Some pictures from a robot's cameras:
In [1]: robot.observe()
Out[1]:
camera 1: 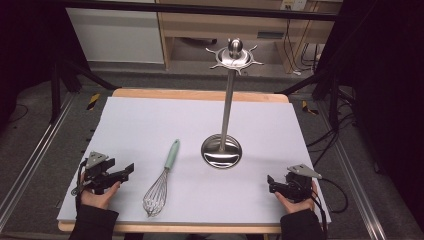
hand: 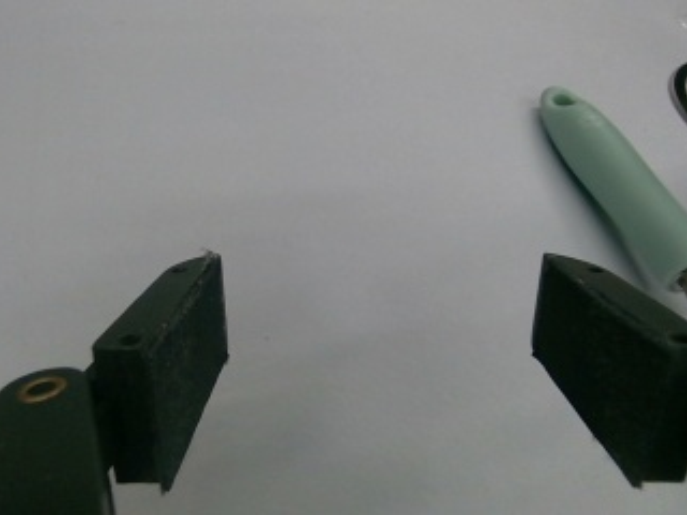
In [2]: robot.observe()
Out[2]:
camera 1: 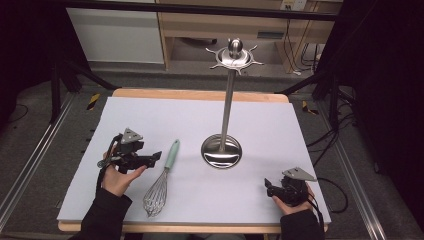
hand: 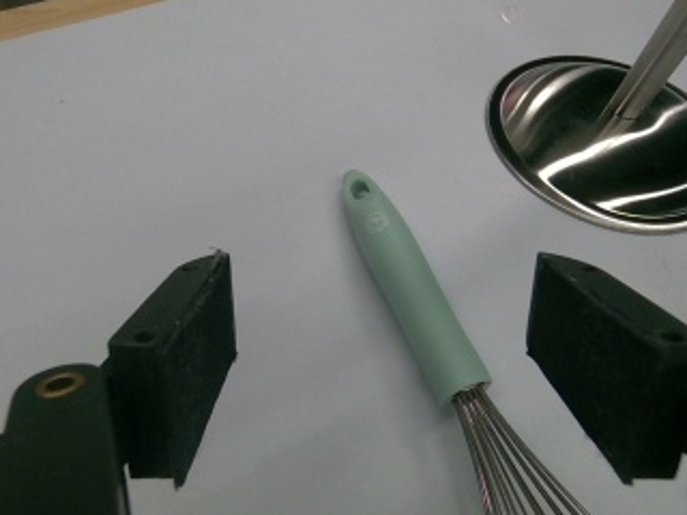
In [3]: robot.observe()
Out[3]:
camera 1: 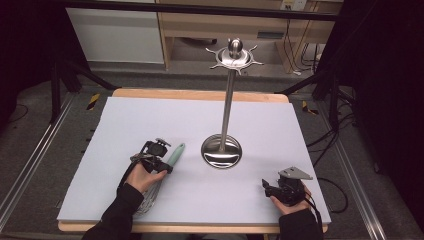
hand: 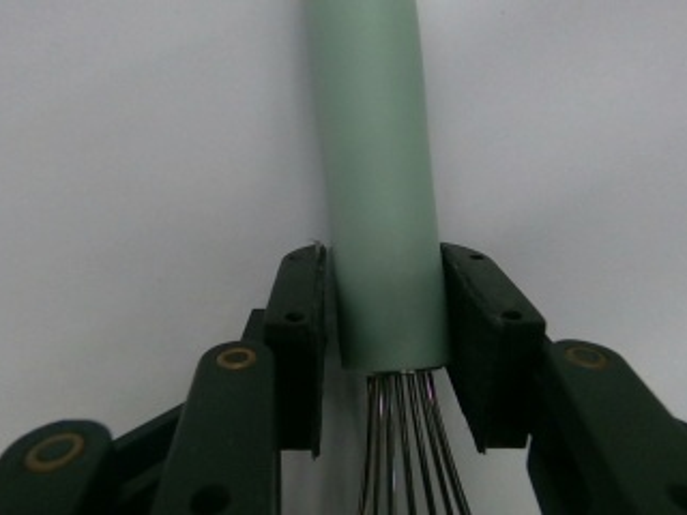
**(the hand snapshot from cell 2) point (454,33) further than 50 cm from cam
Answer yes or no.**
no

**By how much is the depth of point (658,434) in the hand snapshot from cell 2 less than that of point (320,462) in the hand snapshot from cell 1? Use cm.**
6.0 cm

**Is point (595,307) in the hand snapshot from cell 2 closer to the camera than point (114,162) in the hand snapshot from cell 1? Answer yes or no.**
yes

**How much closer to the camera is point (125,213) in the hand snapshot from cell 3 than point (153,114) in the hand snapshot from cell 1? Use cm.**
9.8 cm

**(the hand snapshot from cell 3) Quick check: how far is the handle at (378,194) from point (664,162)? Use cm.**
around 9.3 cm

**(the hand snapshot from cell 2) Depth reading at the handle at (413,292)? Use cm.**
around 19.7 cm

